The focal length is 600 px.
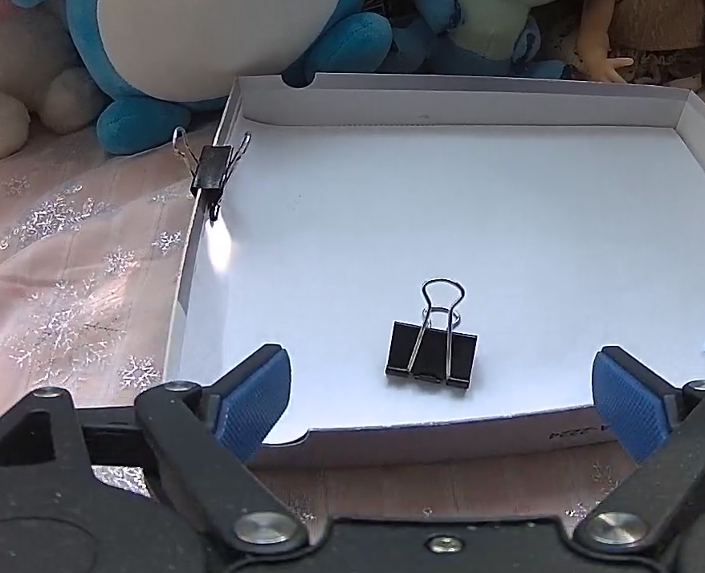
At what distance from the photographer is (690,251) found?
27.8 centimetres

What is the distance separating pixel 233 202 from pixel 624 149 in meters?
0.238

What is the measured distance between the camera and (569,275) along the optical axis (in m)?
0.269

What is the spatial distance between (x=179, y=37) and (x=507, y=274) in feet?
0.725

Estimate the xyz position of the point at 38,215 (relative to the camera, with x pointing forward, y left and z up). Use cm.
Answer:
(30.2, 17.7, 3.4)

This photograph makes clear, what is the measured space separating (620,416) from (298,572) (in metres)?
0.086

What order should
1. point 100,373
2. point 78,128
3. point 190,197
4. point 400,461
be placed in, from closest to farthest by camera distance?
1. point 400,461
2. point 100,373
3. point 190,197
4. point 78,128

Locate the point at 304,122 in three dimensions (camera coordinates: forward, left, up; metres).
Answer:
(0.350, 0.030, 0.097)

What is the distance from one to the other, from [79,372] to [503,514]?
0.175 m

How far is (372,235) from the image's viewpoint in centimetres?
28.7

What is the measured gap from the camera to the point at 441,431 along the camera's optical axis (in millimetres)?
185

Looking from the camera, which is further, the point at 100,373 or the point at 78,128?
the point at 78,128

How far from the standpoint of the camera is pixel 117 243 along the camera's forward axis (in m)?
0.284

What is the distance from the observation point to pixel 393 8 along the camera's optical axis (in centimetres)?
38.5

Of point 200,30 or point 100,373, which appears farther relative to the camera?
point 200,30

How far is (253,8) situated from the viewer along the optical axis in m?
0.308

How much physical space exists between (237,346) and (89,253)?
10.1cm

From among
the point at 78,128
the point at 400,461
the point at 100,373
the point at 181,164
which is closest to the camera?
the point at 400,461

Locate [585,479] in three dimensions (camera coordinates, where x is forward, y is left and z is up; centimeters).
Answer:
(19.8, -8.2, -7.2)

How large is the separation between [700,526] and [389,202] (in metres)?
0.260

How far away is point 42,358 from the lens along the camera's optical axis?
237 mm

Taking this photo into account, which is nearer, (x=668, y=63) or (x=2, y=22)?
(x=2, y=22)

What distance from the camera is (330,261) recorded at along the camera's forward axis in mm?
275
